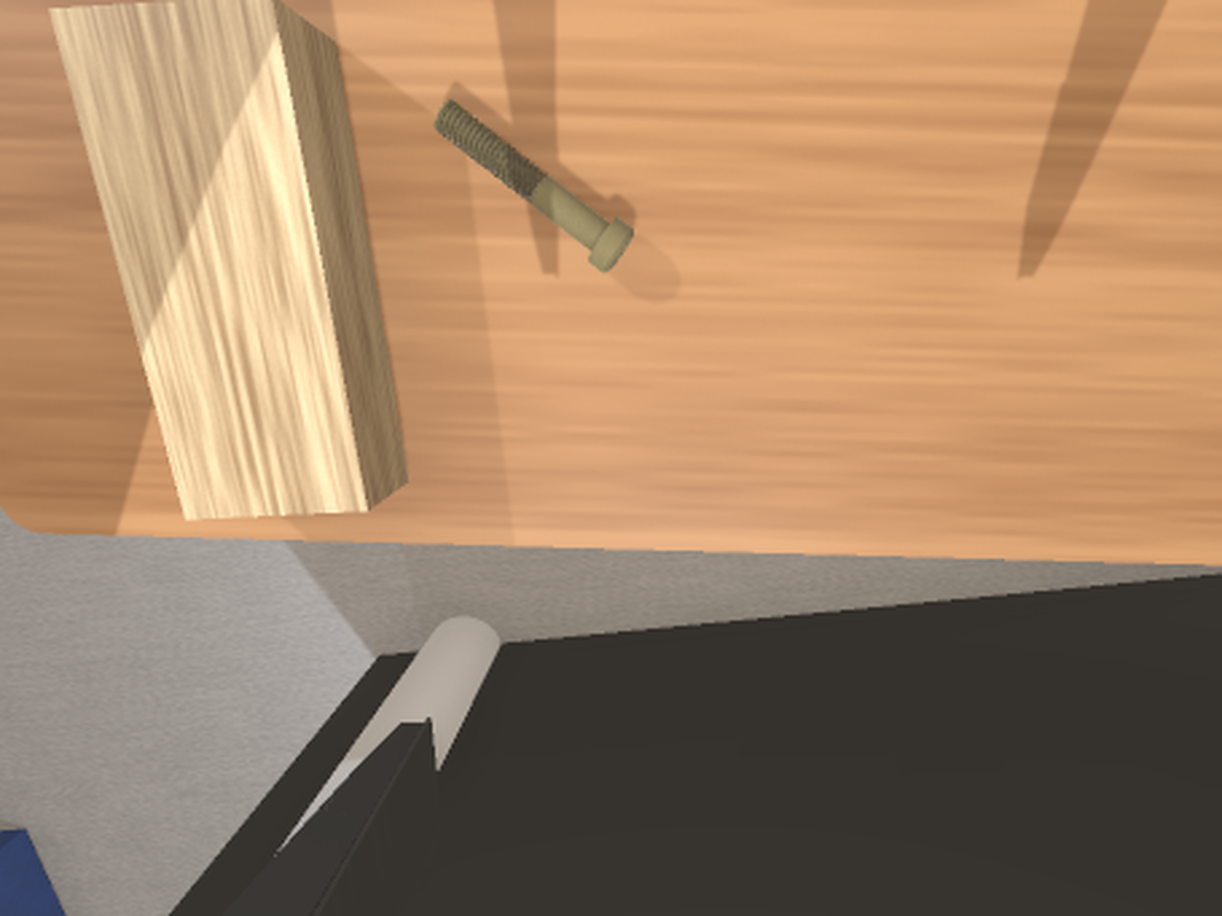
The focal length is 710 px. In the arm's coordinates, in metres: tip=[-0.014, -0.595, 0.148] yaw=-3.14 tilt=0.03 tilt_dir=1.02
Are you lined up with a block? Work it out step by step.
Block: pixel (240, 251)
Going straight down, the gripper lands at: (753, 519)
Gap right in the image ~ -0.113 m
Gap up in the image ~ 0.068 m
Image right, in the arm's axes = (cos(yaw), sin(yaw)) = (cos(-3.14), sin(-3.14)) = (-1.000, -0.002)
Image up, in the arm's axes = (-sin(yaw), cos(yaw)) = (0.002, -1.000)
Move = gap right * image right + gap up * image up = -0.113 * (-1.000, -0.002) + 0.068 * (0.002, -1.000) = (0.113, -0.068) m
Goal = tip + move = (-0.014, -0.595) + (0.113, -0.068) = (0.099, -0.663) m
Distance to move = sqrt(0.113**2 + (-0.068)**2) = 0.132 m
Lined up (within 0.02 m)? 0.132 >= 0.02, so no
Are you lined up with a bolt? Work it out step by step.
Bolt: pixel (535, 186)
Going straight down, the gripper lands at: (753, 519)
Gap right in the image ~ -0.053 m
Gap up in the image ~ 0.083 m
Image right, in the arm's axes = (cos(yaw), sin(yaw)) = (cos(-3.14), sin(-3.14)) = (-1.000, -0.002)
Image up, in the arm's axes = (-sin(yaw), cos(yaw)) = (0.002, -1.000)
Move = gap right * image right + gap up * image up = -0.053 * (-1.000, -0.002) + 0.083 * (0.002, -1.000) = (0.053, -0.083) m
Goal = tip + move = (-0.014, -0.595) + (0.053, -0.083) = (0.039, -0.678) m
Distance to move = sqrt(0.053**2 + (-0.083)**2) = 0.098 m
Lined up (within 0.02 m)? 0.098 >= 0.02, so no
